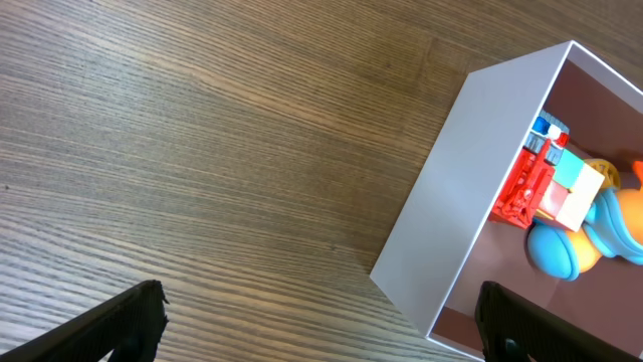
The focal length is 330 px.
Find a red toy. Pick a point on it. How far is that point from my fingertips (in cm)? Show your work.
Where the fingertips would meet: pixel (319, 297), depth ≈ 9.5 cm
Red toy: pixel (514, 209), depth ≈ 21.0 cm
Ahead = object depth − fingertip depth = 21.0 − 9.5 = 11.5 cm
Right of the fingertips ≈ 12.6 cm
Down from the fingertips ≈ -1.6 cm
Total distance = √(ahead² + right² + down²) = √(11.5² + 12.6² + (-1.6)²) = 17.1 cm
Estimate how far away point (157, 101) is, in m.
0.23
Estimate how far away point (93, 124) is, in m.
0.22
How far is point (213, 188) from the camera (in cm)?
23.9
